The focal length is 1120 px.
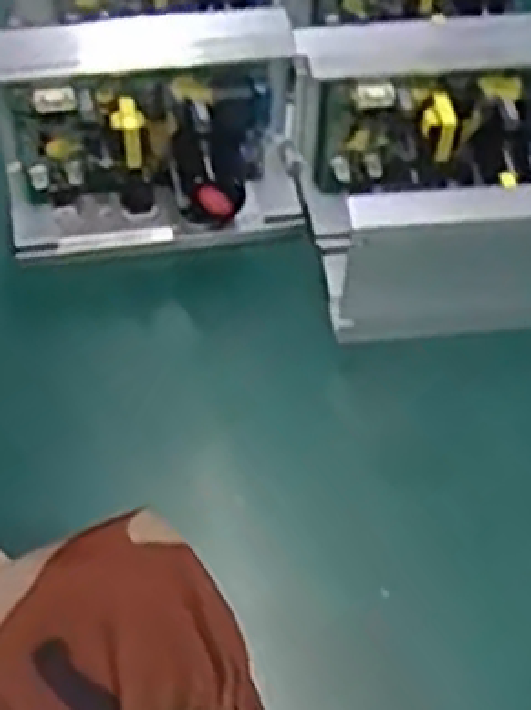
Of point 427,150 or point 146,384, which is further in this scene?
point 146,384

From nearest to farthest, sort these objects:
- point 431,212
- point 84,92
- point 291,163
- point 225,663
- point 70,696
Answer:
point 70,696
point 225,663
point 431,212
point 84,92
point 291,163

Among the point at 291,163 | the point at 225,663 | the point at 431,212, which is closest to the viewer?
the point at 225,663

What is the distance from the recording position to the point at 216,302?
0.53 metres

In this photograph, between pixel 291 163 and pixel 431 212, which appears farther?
pixel 291 163

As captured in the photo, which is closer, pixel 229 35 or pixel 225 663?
pixel 225 663

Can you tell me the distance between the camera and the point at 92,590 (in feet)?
0.90

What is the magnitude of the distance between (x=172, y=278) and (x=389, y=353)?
0.11 m

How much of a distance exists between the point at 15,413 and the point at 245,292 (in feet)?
0.47

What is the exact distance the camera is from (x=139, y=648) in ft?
0.89

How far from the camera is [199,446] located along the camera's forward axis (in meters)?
0.55

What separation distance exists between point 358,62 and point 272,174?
0.07 meters

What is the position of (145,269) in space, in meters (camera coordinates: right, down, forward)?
(-0.056, -0.040, 0.528)

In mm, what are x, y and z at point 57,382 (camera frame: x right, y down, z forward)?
(-104, 14, 570)

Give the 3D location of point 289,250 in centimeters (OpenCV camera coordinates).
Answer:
(1.1, -4.8, 51.6)

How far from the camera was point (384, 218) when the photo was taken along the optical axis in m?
0.43

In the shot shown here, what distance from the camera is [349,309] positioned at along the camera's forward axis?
0.47 meters

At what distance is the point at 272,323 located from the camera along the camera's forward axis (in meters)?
0.51

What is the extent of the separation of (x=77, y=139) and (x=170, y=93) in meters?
0.05

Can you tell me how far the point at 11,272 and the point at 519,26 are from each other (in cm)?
25.6

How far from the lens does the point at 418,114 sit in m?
0.49

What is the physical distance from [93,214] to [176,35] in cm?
8.8

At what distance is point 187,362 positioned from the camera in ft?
1.80
